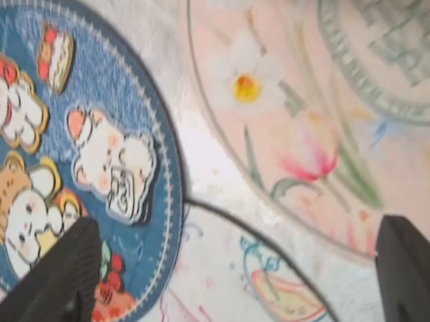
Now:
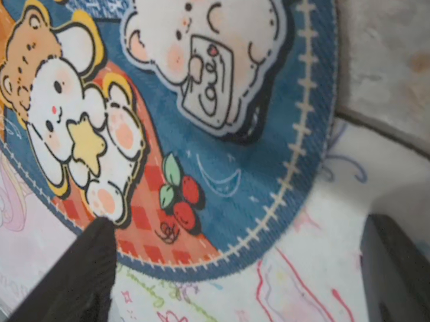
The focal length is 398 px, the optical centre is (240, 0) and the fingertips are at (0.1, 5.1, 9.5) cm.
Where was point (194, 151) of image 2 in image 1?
[117, 236]
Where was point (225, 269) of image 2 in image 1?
[141, 312]
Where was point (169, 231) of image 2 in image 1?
[106, 295]
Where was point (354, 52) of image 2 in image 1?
[188, 169]
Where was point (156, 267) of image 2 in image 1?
out of view
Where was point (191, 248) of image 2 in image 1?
[120, 303]
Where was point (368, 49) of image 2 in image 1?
[193, 167]
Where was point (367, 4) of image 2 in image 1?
[188, 147]
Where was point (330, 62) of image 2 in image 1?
[177, 175]
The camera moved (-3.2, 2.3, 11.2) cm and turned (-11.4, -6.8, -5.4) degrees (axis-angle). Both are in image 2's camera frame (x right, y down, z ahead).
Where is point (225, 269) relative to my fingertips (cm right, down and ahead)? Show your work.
Same point in image 1: (141, 312)
Lens distortion: small, but non-square pixels can throw off triangulation
Depth by eye ~ 13.2 cm
Right of the camera ~ -0.5 cm
Down from the camera ~ 8.3 cm
Offset = (right, down, depth) - fingertips = (-0.5, 8.3, 13.2) - (0.1, 5.1, 9.5) = (-0.6, 3.2, 3.7) cm
Would closing now pinch that exact spot? no
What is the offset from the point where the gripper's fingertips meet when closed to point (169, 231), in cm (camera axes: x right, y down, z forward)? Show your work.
Same point in image 1: (106, 295)
Lens distortion: small, but non-square pixels can throw off triangulation
Depth by eye ~ 14.3 cm
Right of the camera ~ -2.5 cm
Down from the camera ~ 7.7 cm
Offset = (right, down, depth) - fingertips = (-2.5, 7.7, 14.3) - (0.1, 5.1, 9.5) = (-2.6, 2.6, 4.8) cm
Would closing now pinch that exact spot? no
